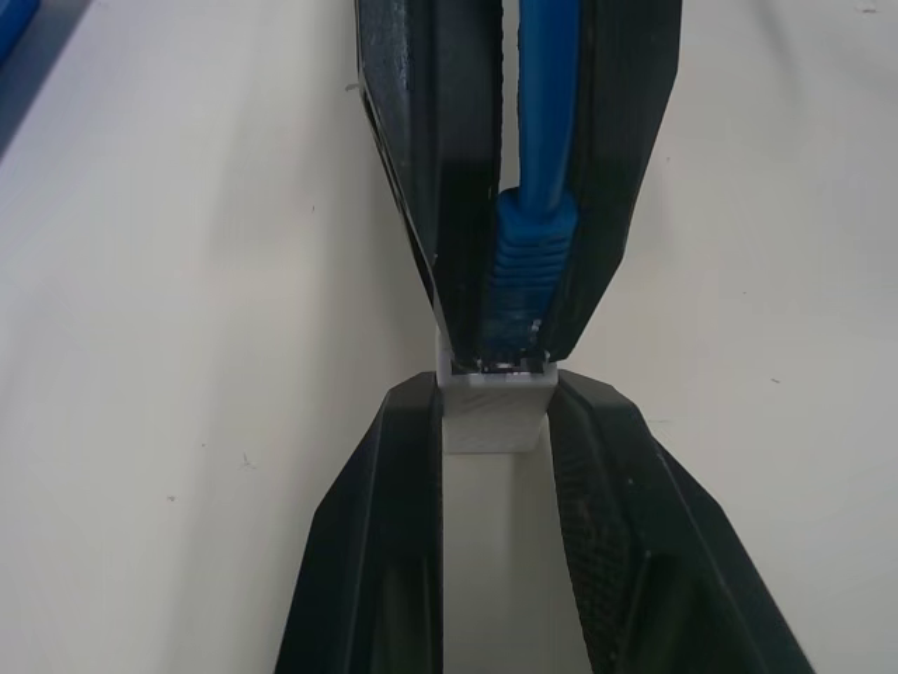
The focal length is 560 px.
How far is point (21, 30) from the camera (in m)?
0.182
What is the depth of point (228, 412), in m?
0.119
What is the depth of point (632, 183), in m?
0.065
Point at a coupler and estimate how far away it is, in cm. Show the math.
Location: (491, 410)
Endpoints: (442, 394), (552, 394)
Size in pixels = 552 − 442 = 110 px
Actual size ≈ 1.8 cm
Depth = focal length × actual size ÷ size in pixels = 560 × 1.8 ÷ 110 = 9.2 cm
